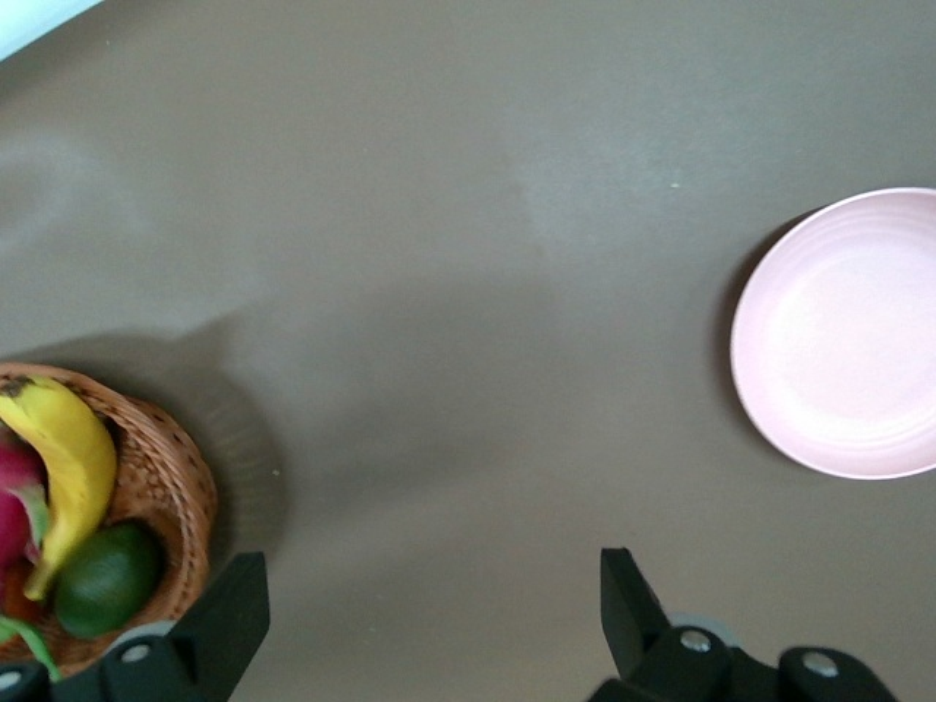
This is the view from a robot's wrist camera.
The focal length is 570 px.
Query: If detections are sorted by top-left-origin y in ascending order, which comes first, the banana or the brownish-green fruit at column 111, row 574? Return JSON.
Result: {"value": "the banana"}
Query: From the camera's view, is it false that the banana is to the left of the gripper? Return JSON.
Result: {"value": "no"}
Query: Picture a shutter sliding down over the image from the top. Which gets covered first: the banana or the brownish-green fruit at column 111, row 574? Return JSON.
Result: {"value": "the banana"}
